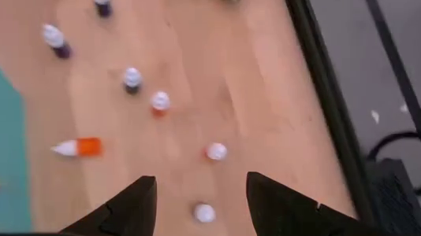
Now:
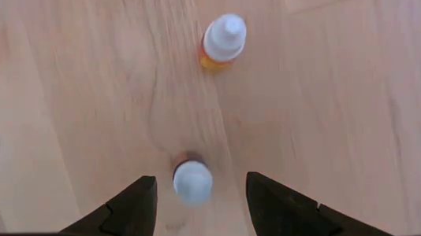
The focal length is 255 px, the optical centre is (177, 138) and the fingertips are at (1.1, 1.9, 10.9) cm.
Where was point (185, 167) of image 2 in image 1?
[199, 207]
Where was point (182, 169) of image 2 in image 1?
[198, 208]
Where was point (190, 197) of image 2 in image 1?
[204, 220]
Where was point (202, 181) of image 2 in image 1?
[209, 212]
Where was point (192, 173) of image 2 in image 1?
[203, 209]
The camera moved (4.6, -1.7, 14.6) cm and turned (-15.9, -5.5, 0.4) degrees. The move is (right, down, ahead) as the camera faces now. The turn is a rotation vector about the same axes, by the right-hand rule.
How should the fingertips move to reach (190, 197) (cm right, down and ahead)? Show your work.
Match in image 1: (204, 220)
Lens distortion: small
With the camera's turn undone = (204, 220) rotated by (15.9, 5.5, -0.4) degrees = (228, 147)
Shift in y = 147 - 197 = -50 px
Pixels from centre = 147 - 138 = 9 px
Depth = (focal length × move down - pixels from centre × move ahead) / shift = (255 × (-1.7) - 9 × 14.6) / (-50) = (-433.5 - 131.4) / (-50) = -564.9 / (-50) = 11.3 cm
Right of the camera = (x - centre x) × depth / focal length = (190 - 177) × 11.3 / 255 = 0.6 cm
Down from the camera = (y - centre y) × depth / focal length = (197 - 138) × 11.3 / 255 = 2.6 cm
Offset = (right, down, depth) - fingertips = (0.6, 2.6, 11.3) - (1.1, 1.9, 10.9) = (-0.5, 0.7, 0.4) cm
Would the fingertips close on that exact spot? yes
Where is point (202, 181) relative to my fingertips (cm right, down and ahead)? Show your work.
Match in image 1: (209, 212)
Lens distortion: small
With the camera's turn undone = (209, 212) rotated by (15.9, 5.5, -0.4) degrees = (233, 139)
Shift in y = 139 - 181 = -42 px
Pixels from centre = 139 - 138 = 1 px
Depth = (focal length × move down - pixels from centre × move ahead) / shift = (255 × (-1.7) - 1 × 14.6) / (-42) = (-433.5 - 14.6) / (-42) = -448.1 / (-42) = 10.7 cm
Right of the camera = (x - centre x) × depth / focal length = (202 - 177) × 10.7 / 255 = 1.0 cm
Down from the camera = (y - centre y) × depth / focal length = (181 - 138) × 10.7 / 255 = 1.8 cm
Offset = (right, down, depth) - fingertips = (1.0, 1.8, 10.7) - (1.1, 1.9, 10.9) = (-0.1, -0.1, -0.2) cm
Would the fingertips close on that exact spot? yes
